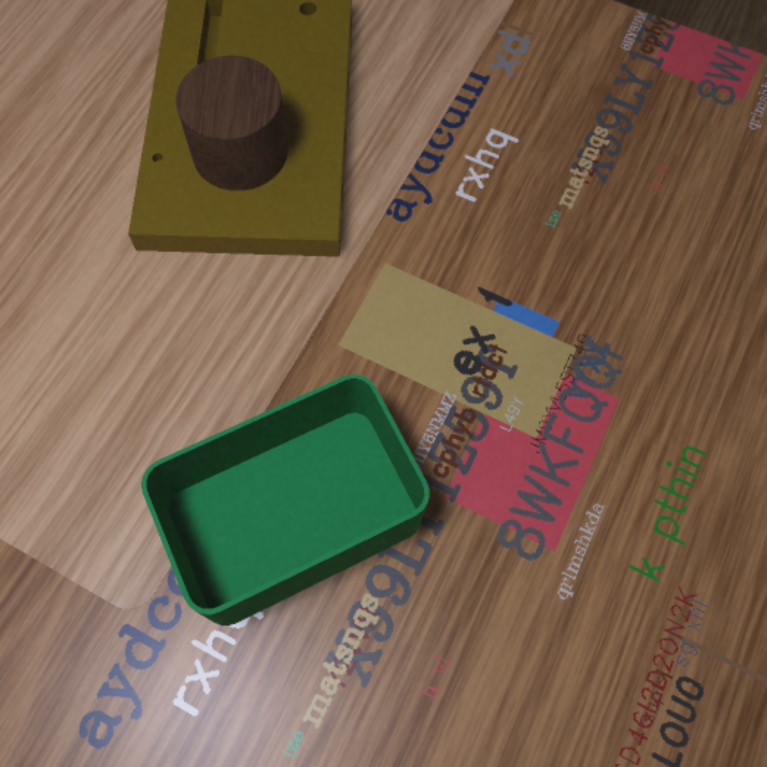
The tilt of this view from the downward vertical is 22°.
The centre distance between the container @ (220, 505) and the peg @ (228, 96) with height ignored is 7 inches.
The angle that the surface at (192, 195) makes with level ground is 0°.
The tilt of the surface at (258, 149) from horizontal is 90°.
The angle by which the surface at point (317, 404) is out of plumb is 0°.
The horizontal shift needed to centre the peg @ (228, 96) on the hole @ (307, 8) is 4 inches.
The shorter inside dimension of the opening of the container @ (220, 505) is 2 inches.
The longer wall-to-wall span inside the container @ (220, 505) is 3 inches.
